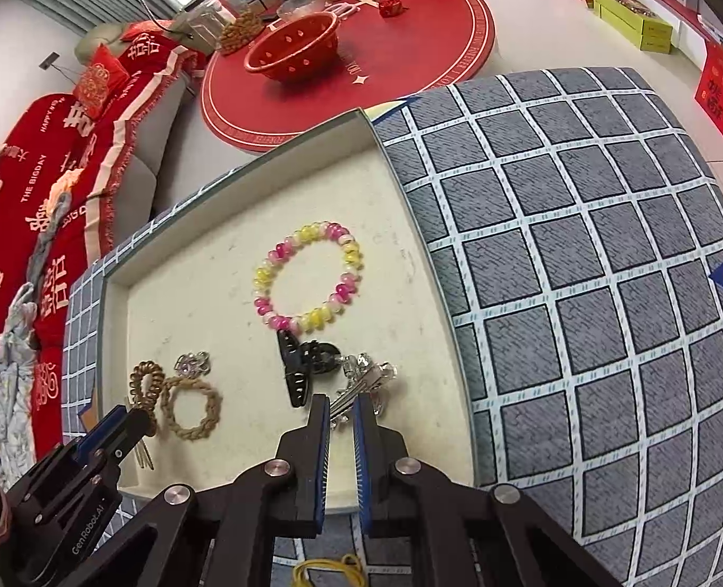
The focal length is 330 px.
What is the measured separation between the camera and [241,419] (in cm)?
18.1

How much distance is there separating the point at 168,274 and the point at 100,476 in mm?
186

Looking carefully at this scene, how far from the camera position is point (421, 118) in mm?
202

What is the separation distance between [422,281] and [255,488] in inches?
5.12

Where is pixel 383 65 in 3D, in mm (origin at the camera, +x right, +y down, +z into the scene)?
(40, -351, 409)

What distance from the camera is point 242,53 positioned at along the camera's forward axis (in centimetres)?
63.4

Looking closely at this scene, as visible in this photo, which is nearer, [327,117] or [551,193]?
[551,193]

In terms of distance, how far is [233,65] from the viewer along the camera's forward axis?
0.619 meters

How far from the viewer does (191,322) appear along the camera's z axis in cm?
22.1

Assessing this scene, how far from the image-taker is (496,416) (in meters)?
0.136

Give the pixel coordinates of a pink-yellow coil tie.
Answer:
(308, 274)

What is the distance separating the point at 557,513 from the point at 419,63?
523mm

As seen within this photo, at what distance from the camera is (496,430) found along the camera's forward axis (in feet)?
0.441

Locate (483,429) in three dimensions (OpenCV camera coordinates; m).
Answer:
(0.059, 0.063, 0.137)

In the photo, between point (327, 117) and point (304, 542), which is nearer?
point (304, 542)

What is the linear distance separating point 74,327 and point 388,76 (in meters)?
0.584

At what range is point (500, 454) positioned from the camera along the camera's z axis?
13.0cm

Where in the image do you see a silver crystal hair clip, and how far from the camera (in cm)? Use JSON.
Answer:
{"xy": [365, 379], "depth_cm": 15.8}

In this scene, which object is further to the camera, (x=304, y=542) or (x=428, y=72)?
(x=428, y=72)
